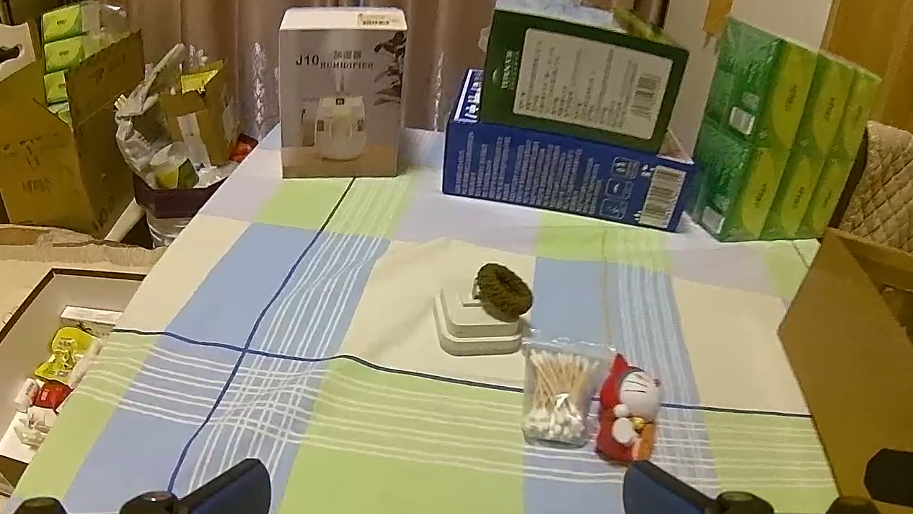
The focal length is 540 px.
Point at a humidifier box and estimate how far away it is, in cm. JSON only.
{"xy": [342, 94], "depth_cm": 52.3}
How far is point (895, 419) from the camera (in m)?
0.28
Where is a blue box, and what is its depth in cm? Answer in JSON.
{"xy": [571, 166], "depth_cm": 54.8}
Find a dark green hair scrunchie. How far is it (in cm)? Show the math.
Position in the image: (503, 290)
Endpoints: (479, 269), (524, 314)
Size in pixels = √((524 − 479)² + (314 − 269)²) = 64 px
Physical size ≈ 4.7 cm
Depth = focal length × physical size / size in pixels = 540 × 4.7 / 64 = 39.7 cm
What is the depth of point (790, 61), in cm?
44.1
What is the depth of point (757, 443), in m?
0.37
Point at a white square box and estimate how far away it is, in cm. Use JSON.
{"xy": [479, 326], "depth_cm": 40.0}
